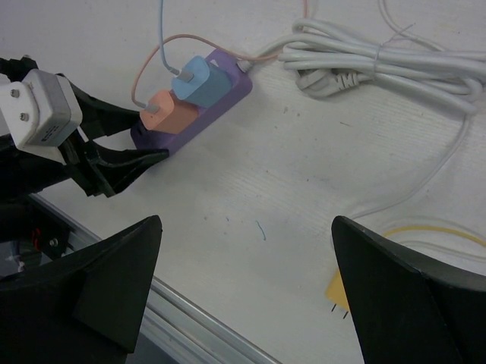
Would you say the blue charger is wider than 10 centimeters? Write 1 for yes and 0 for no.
0
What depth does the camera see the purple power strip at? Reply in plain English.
I'd estimate 35.9 centimeters.
